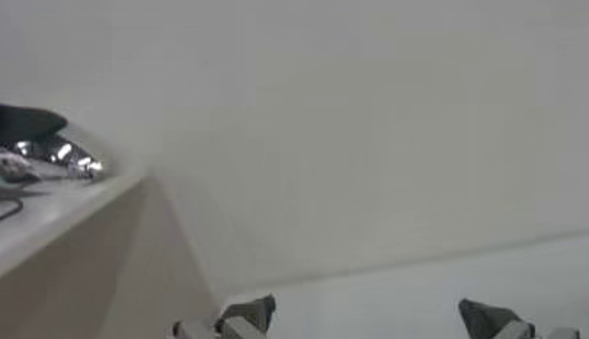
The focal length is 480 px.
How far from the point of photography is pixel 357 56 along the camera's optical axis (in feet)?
2.03

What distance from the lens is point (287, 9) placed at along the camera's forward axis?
2.014ft

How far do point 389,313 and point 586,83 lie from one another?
399mm

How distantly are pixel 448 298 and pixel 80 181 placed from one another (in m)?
0.47

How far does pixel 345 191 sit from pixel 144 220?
0.29 meters

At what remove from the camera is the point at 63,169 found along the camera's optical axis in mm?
606

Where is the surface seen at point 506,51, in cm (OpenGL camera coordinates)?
(27.6, 15.3, -59.9)

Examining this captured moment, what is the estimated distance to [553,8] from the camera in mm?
580

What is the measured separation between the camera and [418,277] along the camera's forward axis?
632mm

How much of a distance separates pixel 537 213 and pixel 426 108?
0.22 m

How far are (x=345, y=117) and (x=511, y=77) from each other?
8.86 inches

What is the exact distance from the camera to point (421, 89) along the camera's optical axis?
0.62 meters

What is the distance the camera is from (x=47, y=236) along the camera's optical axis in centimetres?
44.7

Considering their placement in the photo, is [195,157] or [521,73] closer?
[521,73]

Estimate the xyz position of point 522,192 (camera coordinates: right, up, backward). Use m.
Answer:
(0.322, -0.032, -0.640)

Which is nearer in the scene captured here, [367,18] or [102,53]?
[367,18]

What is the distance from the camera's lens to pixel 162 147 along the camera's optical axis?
0.67m

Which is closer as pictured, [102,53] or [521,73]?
[521,73]

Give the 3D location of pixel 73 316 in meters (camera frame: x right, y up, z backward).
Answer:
(-0.327, -0.220, -0.746)

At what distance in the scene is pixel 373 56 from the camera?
2.025ft

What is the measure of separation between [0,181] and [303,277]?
0.40m
